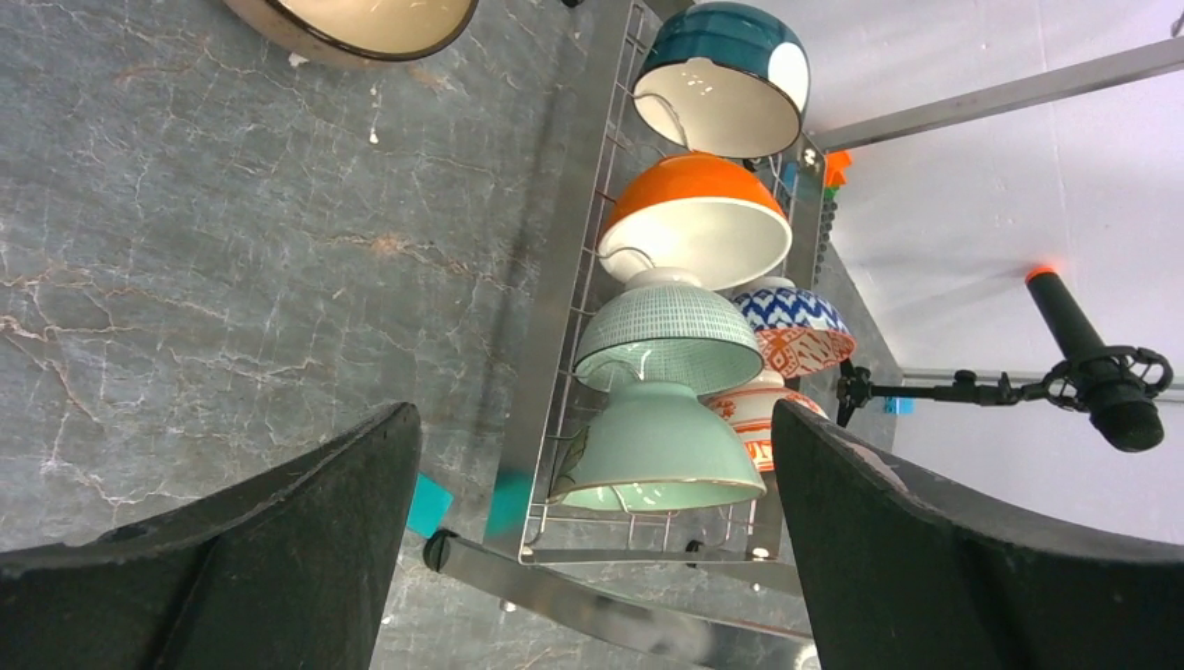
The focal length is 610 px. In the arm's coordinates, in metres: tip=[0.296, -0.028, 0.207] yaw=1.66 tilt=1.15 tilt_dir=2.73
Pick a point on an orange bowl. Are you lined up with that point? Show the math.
Orange bowl: pixel (712, 240)
Where the gripper would land if lowered straight down: (288, 391)
Gap right in the image ~ 0.229 m
Gap up in the image ~ 0.091 m
Image right, in the arm's axes = (cos(yaw), sin(yaw)) = (cos(1.66), sin(1.66)) = (-0.089, 0.996)
Image up, in the arm's axes = (-sin(yaw), cos(yaw)) = (-0.996, -0.089)
Move = gap right * image right + gap up * image up = 0.229 * (-0.089, 0.996) + 0.091 * (-0.996, -0.089) = (-0.111, 0.220) m
Target = tip + move = (0.296, -0.028) + (-0.111, 0.220) = (0.185, 0.192) m
Distance to move = sqrt((-0.111)**2 + 0.220**2) = 0.246 m
Lined up (within 0.02 m)? 0.246 >= 0.02, so no
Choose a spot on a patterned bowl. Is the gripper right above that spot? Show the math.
Patterned bowl: pixel (803, 335)
Where the gripper would land if lowered straight down: (288, 391)
Gap right in the image ~ 0.287 m
Gap up in the image ~ 0.029 m
Image right, in the arm's axes = (cos(yaw), sin(yaw)) = (cos(1.66), sin(1.66)) = (-0.089, 0.996)
Image up, in the arm's axes = (-sin(yaw), cos(yaw)) = (-0.996, -0.089)
Move = gap right * image right + gap up * image up = 0.287 * (-0.089, 0.996) + 0.029 * (-0.996, -0.089) = (-0.054, 0.283) m
Target = tip + move = (0.296, -0.028) + (-0.054, 0.283) = (0.242, 0.255) m
Distance to move = sqrt((-0.054)**2 + 0.283**2) = 0.288 m
Lined up (within 0.02 m)? 0.288 >= 0.02, so no
